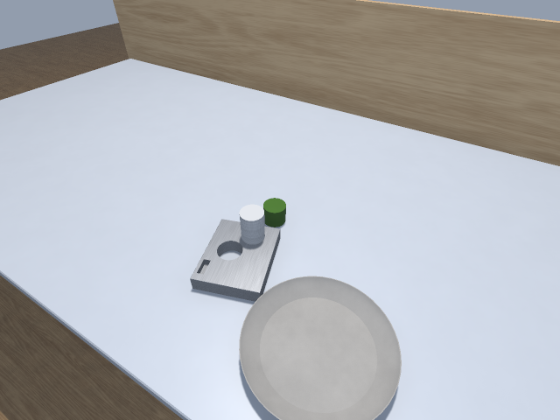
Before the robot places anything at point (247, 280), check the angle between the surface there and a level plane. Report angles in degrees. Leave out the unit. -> 0
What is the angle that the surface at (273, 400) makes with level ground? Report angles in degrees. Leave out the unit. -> 35
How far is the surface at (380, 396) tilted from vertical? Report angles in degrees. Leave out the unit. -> 54
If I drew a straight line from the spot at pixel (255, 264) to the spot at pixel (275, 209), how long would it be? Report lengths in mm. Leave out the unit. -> 134
